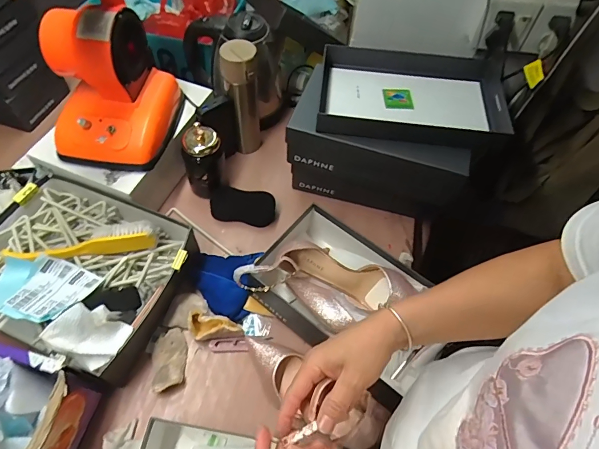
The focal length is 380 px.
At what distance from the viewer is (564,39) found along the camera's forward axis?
0.642 m

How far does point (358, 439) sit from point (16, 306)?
1.657 ft

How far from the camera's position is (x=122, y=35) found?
58.8 cm

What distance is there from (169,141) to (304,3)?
53.9 cm

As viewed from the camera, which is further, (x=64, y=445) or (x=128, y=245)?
(x=128, y=245)

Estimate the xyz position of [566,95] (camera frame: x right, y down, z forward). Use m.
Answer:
(0.505, -0.246, 0.736)

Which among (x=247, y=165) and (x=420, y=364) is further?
(x=247, y=165)

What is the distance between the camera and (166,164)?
0.714 metres

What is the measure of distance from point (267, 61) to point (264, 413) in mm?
653

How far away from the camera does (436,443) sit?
35.6 centimetres

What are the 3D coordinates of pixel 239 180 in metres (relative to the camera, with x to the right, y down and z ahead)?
(-0.131, -0.096, 0.814)

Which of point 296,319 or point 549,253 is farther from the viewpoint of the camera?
point 296,319

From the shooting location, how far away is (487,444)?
0.916 ft

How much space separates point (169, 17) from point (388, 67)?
467mm

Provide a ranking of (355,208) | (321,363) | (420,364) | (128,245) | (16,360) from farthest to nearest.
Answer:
(355,208)
(128,245)
(420,364)
(16,360)
(321,363)

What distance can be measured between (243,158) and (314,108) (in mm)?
287

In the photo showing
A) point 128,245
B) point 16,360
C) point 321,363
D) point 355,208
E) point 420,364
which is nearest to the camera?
point 321,363

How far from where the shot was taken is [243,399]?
23.41 inches

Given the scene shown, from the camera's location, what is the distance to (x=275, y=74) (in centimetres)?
81.4

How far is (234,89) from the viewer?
685 millimetres

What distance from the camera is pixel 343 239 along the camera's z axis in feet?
2.224

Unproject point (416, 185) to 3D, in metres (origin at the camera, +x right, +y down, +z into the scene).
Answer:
(0.198, -0.067, 0.653)

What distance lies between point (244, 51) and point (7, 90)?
0.508 m
